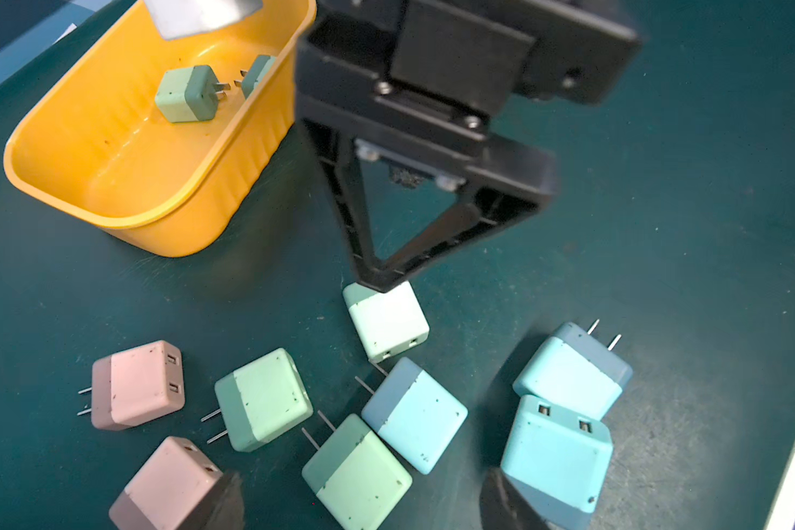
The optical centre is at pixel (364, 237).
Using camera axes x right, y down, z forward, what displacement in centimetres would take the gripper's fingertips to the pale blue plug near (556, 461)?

[8.9, 3.5, 6.9]

